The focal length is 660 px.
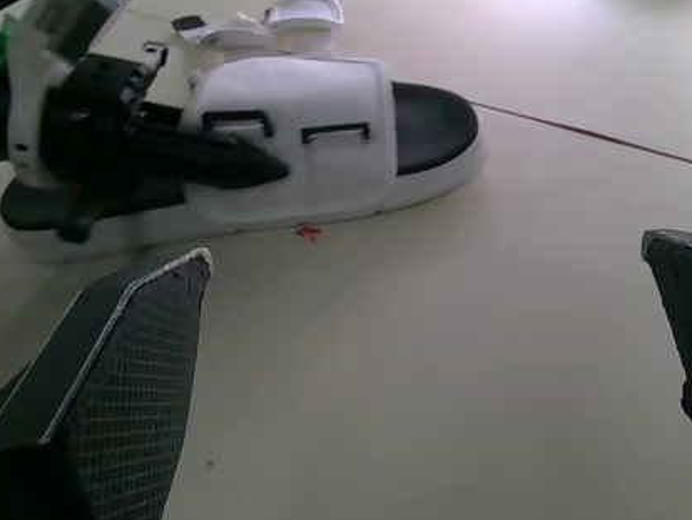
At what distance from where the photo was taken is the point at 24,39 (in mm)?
259

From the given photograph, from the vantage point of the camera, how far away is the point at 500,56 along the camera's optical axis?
0.377 metres

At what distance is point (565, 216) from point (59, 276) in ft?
0.768

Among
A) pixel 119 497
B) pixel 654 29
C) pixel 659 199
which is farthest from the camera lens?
pixel 654 29

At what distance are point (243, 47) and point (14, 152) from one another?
0.201 meters

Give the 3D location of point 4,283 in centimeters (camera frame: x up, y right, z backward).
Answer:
(-1.1, -16.3, -32.3)

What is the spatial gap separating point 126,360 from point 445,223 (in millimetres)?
223

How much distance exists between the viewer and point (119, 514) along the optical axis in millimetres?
72

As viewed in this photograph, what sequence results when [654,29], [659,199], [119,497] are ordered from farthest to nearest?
[654,29] → [659,199] → [119,497]

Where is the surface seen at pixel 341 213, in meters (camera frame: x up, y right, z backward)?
(0.022, -0.002, -0.299)

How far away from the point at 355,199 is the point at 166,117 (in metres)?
0.091

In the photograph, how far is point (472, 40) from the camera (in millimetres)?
397

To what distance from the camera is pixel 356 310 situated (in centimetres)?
26.3

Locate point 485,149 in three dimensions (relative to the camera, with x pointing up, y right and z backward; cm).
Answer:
(5.4, 6.9, -31.5)

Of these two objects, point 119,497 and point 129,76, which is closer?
point 119,497

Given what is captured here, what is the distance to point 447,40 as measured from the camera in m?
0.402

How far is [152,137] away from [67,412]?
23.1 centimetres

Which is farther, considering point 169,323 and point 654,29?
point 654,29

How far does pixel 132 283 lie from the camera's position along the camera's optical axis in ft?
0.276

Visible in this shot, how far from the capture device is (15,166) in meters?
0.281

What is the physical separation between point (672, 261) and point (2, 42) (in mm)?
285

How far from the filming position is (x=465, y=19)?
16.48 inches

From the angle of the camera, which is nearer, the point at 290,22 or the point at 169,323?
the point at 169,323
